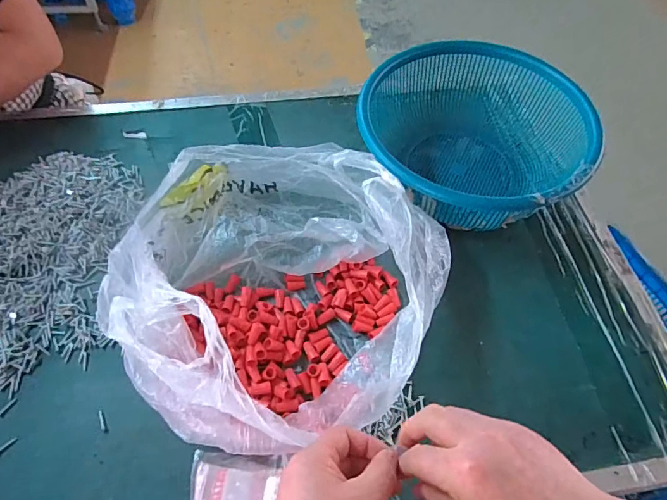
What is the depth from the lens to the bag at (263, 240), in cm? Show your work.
Opposite edges: (98, 293), (442, 293)
Physical size across the line of sight ≈ 36.5 cm
Size in the image = 442 − 98 = 344 px
Focal length ≈ 450 px
Distance = focal length × physical size / size in the image = 450 × 36.5 / 344 = 47.7 cm
